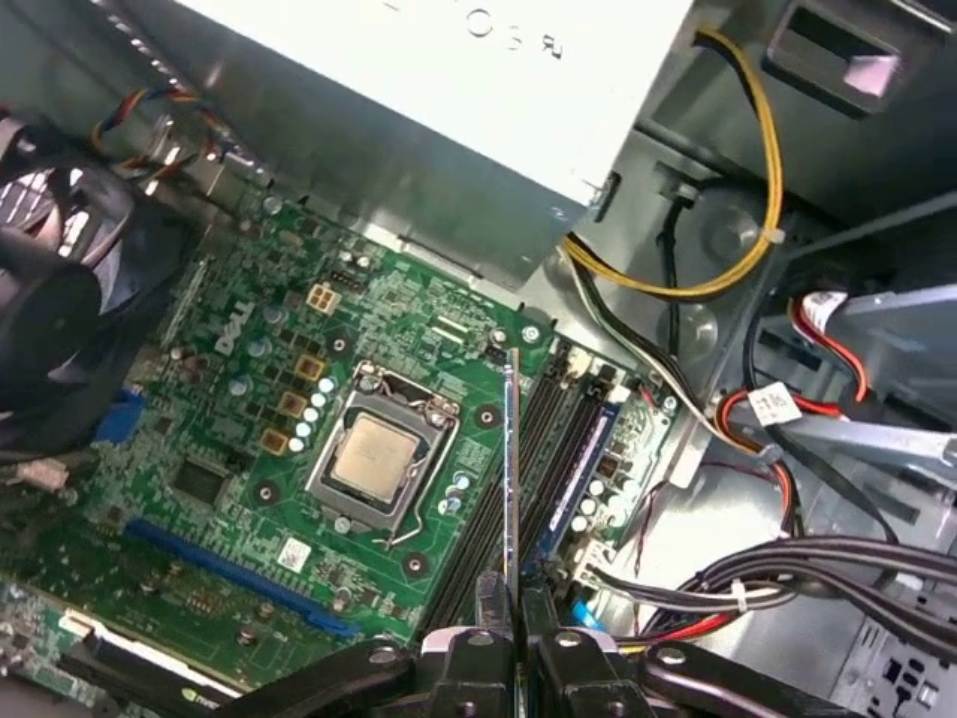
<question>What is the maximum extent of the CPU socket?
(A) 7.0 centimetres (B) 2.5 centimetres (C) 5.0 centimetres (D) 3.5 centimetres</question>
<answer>A</answer>
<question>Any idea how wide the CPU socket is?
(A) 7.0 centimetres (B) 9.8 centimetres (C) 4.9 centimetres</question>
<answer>C</answer>
